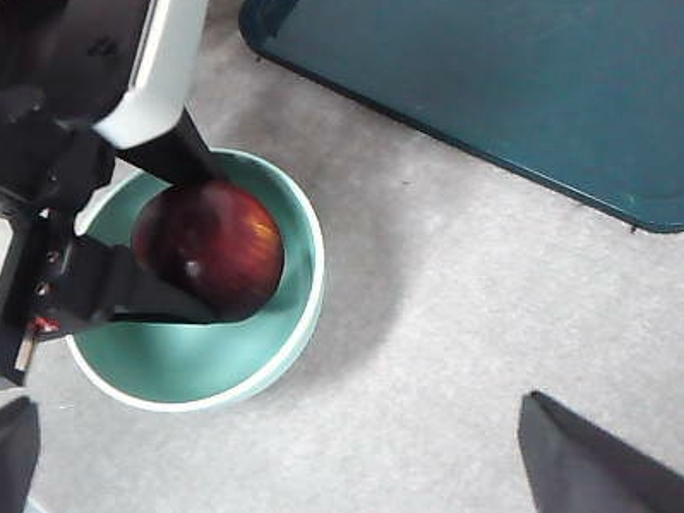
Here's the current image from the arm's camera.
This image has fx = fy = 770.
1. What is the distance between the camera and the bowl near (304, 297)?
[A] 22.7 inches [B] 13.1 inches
B
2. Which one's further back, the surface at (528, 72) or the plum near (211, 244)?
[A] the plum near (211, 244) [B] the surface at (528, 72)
B
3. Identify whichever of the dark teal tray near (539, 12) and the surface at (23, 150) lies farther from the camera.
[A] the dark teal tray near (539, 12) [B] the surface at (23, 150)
A
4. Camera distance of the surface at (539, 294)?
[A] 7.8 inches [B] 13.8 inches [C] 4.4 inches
B
